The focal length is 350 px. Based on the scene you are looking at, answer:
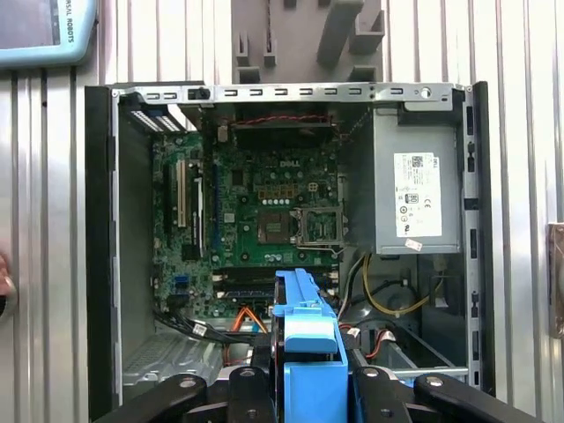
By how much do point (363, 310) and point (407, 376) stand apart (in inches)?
6.16

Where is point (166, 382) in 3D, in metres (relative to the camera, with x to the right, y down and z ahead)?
(-0.034, 0.051, 0.105)

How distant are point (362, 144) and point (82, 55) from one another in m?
0.380

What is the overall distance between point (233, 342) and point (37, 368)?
294 mm

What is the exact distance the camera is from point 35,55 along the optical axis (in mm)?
448

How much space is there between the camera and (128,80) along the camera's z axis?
0.482 metres

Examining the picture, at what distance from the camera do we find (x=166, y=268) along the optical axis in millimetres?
457

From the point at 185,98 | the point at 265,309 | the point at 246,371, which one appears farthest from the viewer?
the point at 265,309

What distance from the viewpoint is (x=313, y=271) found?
45.3 cm

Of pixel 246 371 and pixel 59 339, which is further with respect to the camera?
pixel 59 339

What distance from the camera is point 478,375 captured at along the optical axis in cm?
31.2

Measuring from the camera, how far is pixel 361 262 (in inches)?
17.69

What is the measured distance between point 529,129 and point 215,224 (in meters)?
0.457

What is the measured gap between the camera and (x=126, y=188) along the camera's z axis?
1.202 ft

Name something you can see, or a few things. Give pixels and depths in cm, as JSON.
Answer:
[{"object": "grey power supply", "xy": [415, 194], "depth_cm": 32.3}, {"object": "motherboard", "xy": [263, 212], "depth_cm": 45.9}]

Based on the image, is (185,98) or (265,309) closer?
(185,98)

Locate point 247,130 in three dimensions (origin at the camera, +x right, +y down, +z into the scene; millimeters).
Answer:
(-31, -80, 329)

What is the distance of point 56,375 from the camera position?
473mm
